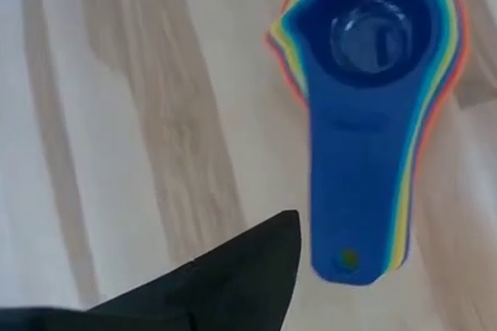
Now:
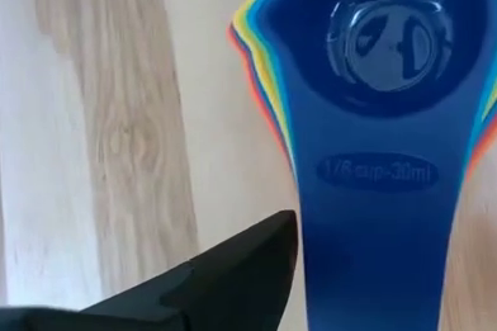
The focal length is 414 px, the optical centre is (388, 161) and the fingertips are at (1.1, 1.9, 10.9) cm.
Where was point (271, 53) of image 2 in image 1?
[299, 51]
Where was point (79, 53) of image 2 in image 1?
[128, 70]
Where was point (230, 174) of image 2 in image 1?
[259, 148]
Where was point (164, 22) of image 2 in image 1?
[195, 39]
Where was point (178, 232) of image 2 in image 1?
[223, 196]
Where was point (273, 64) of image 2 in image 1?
[300, 58]
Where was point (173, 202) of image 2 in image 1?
[217, 174]
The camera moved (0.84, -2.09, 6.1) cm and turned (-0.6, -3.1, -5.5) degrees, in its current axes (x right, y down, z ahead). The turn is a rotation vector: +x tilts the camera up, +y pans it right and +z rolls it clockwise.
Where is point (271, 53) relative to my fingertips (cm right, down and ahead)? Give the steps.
Match in image 1: (299, 51)
Lens distortion: small
Corrected for the turn = (299, 51) rotated by (0.6, 3.1, 5.5) degrees = (333, 40)
Shift in x = 333 − 271 = 62 px
Pixels from centre = 333 − 388 = -55 px
Depth = (focal length × move right − pixels from centre × move ahead) ÷ shift = (414 × 0.84 − (-55) × 6.1) ÷ 62 = (347.76 − (-335.5)) ÷ 62 = 683.26 ÷ 62 = 11.0 cm
Right of the camera = (x − centre x) × depth ÷ focal length = (271 − 388) × 11.0 ÷ 414 = -3.1 cm
Down from the camera = (y − centre y) × depth ÷ focal length = (53 − 161) × 11.0 ÷ 414 = -2.9 cm
From the fingertips = (right, down, depth) − fingertips = (-3.1, -2.9, 11.0) − (1.1, 1.9, 10.9) = (-4.2, -4.8, 0.1) cm
Between the fingers? no
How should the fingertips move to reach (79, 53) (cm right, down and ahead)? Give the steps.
Match in image 1: (128, 70)
Lens distortion: small
Corrected for the turn = (128, 70) rotated by (0.6, 3.1, 5.5) degrees = (167, 46)
Shift in x = 167 − 79 = 88 px
Pixels from centre = 167 − 388 = -221 px
Depth = (focal length × move right − pixels from centre × move ahead) ÷ shift = (414 × 0.84 − (-221) × 6.1) ÷ 88 = (347.76 − (-1348.1)) ÷ 88 = 1695.86 ÷ 88 = 19.3 cm
Right of the camera ≈ -14.6 cm
Down from the camera ≈ -5.1 cm
From the fingertips = (right, down, depth) − fingertips = (-14.6, -5.1, 19.3) − (1.1, 1.9, 10.9) = (-15.7, -7.0, 8.4) cm
Between the fingers? no
